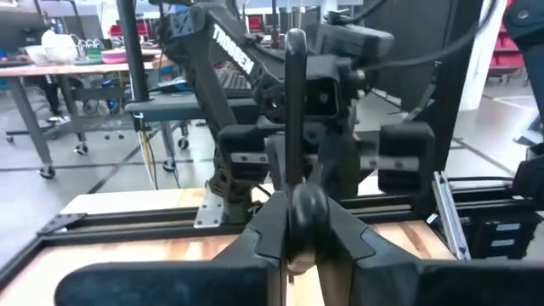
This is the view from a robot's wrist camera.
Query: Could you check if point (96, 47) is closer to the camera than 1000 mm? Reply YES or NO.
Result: NO
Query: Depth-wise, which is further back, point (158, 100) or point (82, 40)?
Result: point (82, 40)
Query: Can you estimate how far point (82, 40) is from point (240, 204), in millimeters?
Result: 2902
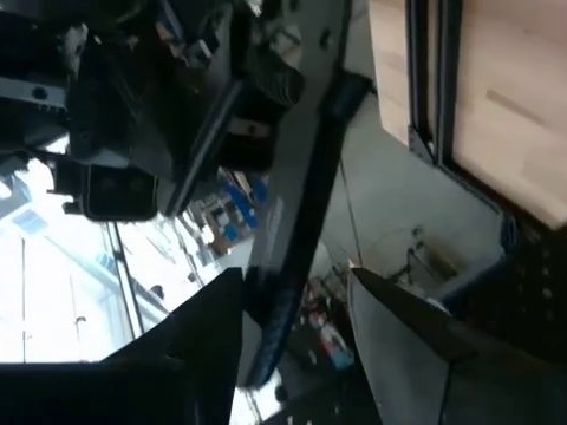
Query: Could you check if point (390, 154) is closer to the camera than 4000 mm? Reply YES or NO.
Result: YES
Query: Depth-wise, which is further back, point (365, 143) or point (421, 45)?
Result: point (365, 143)
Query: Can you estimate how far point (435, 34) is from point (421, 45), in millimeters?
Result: 33
